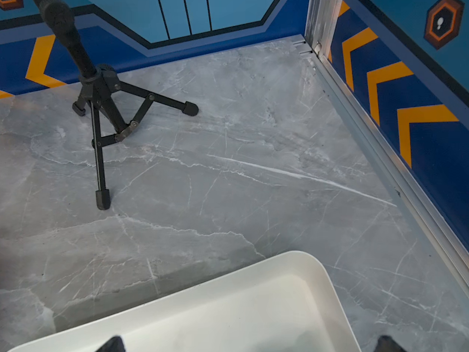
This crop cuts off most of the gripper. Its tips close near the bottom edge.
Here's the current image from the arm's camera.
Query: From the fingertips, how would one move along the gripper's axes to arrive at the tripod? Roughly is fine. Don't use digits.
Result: Left by sixteen centimetres, up by eight centimetres and forward by twenty-two centimetres
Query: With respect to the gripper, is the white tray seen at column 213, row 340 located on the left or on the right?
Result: Left
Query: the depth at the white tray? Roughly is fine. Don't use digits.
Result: Twenty-two centimetres
